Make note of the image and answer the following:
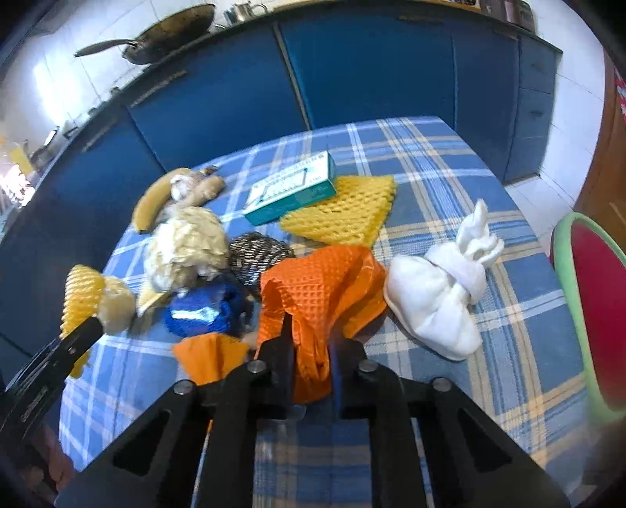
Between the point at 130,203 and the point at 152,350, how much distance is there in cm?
56.6

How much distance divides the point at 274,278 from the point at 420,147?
24.6 centimetres

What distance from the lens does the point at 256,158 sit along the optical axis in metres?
0.326

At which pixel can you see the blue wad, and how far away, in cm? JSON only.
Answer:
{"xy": [204, 313], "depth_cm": 12.9}

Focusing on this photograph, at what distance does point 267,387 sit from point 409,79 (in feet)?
2.274

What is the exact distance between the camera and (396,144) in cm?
26.1

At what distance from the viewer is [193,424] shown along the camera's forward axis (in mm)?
54

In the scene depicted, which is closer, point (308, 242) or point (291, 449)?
point (291, 449)

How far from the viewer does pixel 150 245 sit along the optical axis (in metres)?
0.138

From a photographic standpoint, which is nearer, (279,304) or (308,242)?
(279,304)

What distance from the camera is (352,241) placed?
16.3cm

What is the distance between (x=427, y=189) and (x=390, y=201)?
4.6 cm

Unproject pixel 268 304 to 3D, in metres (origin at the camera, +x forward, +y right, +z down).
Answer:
(0.122, -0.022, 0.024)

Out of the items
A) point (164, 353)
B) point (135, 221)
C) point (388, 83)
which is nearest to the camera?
point (164, 353)

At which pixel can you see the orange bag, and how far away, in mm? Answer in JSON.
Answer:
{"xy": [317, 289], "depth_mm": 106}

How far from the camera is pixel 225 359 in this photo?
0.386ft

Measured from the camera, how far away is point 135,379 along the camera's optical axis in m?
0.154

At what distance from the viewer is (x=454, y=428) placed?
0.046 metres

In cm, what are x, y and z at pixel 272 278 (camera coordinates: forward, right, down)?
(11.7, -1.9, 1.0)

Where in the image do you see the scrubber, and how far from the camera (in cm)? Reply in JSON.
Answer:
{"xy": [258, 254], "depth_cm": 15.3}
